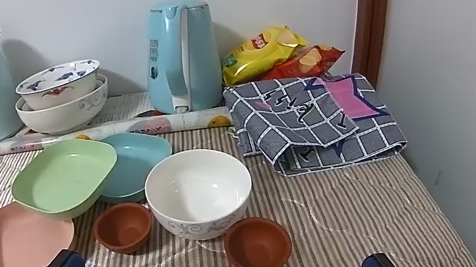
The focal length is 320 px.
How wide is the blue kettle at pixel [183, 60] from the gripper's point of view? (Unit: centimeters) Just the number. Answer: 12.8
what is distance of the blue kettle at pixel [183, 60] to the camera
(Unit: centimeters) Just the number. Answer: 51.2
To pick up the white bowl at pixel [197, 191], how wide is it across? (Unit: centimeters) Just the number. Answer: 11.9
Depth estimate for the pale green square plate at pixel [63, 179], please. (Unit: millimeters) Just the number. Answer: 419
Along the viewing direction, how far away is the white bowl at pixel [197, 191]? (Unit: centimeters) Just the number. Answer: 41.1
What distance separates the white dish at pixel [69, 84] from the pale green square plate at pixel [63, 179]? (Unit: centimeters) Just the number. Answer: 18.8
